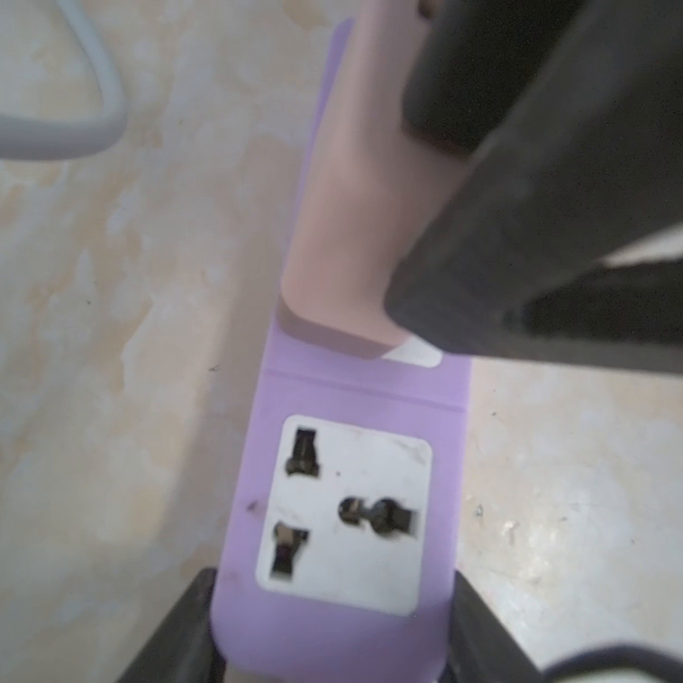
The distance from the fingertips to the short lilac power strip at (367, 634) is 3.0 cm.
